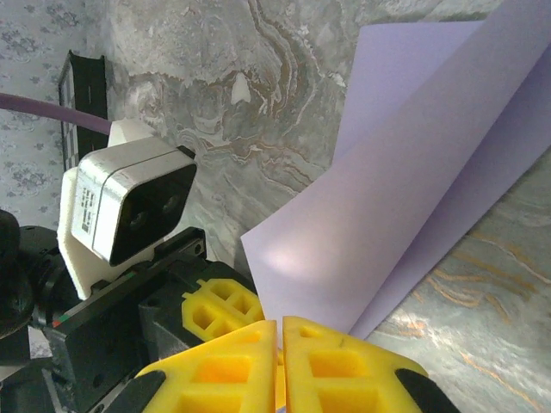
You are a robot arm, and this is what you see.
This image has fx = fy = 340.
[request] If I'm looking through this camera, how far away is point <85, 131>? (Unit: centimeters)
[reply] around 46.7 centimeters
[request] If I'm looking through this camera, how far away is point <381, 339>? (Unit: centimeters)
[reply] around 12.8 centimeters
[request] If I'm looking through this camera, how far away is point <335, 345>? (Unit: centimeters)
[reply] around 7.3 centimeters
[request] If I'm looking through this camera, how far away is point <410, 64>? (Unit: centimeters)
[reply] around 10.9 centimeters
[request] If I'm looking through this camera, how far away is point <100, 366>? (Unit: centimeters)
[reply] around 13.9 centimeters
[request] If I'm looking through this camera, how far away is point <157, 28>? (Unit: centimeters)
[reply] around 29.9 centimeters
